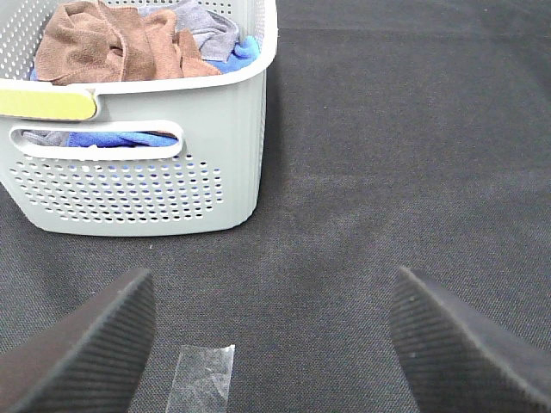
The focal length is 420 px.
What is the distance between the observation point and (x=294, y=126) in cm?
54.5

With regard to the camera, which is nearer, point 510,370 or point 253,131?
point 510,370

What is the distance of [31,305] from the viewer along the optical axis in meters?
0.377

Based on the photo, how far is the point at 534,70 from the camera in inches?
25.26

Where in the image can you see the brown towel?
(120, 43)

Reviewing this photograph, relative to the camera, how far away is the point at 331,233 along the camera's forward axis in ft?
1.433

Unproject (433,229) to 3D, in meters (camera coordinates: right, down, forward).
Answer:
(0.166, 0.043, 0.443)

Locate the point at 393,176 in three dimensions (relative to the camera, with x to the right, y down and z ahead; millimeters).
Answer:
(139, -13, 492)

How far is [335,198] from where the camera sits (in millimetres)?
468

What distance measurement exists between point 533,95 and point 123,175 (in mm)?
560

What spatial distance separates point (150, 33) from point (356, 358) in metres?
0.380

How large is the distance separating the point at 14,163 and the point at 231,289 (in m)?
0.207

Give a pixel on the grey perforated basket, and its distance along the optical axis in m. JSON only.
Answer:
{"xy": [147, 181], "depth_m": 0.354}

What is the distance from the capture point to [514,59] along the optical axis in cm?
65.8

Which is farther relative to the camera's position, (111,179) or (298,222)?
(298,222)

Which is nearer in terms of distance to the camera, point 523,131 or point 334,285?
point 334,285

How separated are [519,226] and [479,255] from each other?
66 mm

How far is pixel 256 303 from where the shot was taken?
1.259 ft

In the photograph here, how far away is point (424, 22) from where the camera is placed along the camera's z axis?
725 millimetres
